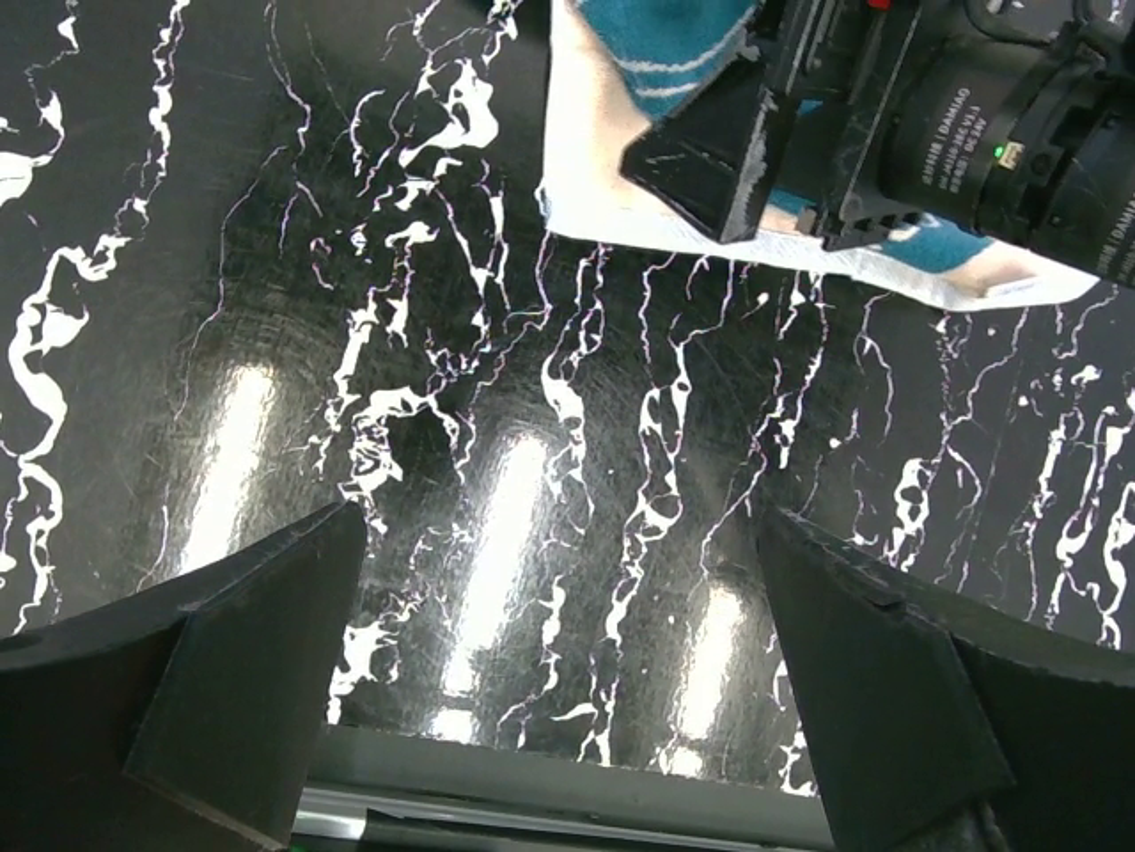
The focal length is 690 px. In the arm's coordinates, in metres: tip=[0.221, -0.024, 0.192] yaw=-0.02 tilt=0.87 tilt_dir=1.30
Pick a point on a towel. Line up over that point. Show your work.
Towel: pixel (628, 57)
Where the gripper would land: (457, 460)
Gap right in the image ≈ 0.074 m
Gap up in the image ≈ 0.187 m
Image right, in the arm's axes = (cos(yaw), sin(yaw)) = (cos(-0.02), sin(-0.02)) = (1.000, -0.020)
Image up, in the arm's axes = (-sin(yaw), cos(yaw)) = (0.020, 1.000)
Move = gap right × image right + gap up × image up = 0.074 × (1.000, -0.020) + 0.187 × (0.020, 1.000) = (0.078, 0.186) m
Goal = tip + move = (0.221, -0.024) + (0.078, 0.186) = (0.299, 0.162) m
Length of the move = √(0.078² + 0.186²) = 0.202 m
Lined up before the move (within 0.02 m)? 0.202 ≥ 0.02, so no
